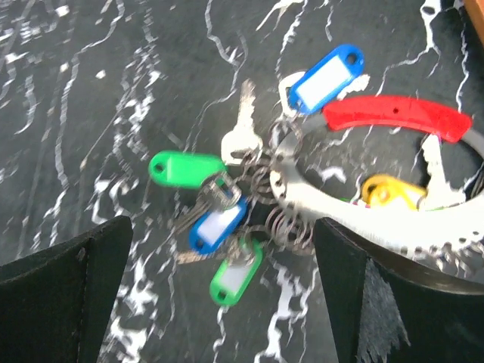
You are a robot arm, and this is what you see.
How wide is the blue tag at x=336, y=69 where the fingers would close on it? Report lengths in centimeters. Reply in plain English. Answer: Edge to edge, the blue tag at x=336, y=69 spans 2.1 centimeters.
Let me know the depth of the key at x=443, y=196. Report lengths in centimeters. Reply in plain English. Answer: The depth of the key at x=443, y=196 is 18.8 centimeters.
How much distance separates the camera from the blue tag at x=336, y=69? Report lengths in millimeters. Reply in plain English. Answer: Relative to the camera, the blue tag at x=336, y=69 sits at a depth of 189 millimeters.
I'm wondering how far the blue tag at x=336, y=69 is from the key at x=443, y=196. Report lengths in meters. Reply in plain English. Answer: As the crow flies, the key at x=443, y=196 to the blue tag at x=336, y=69 is 0.096 meters.
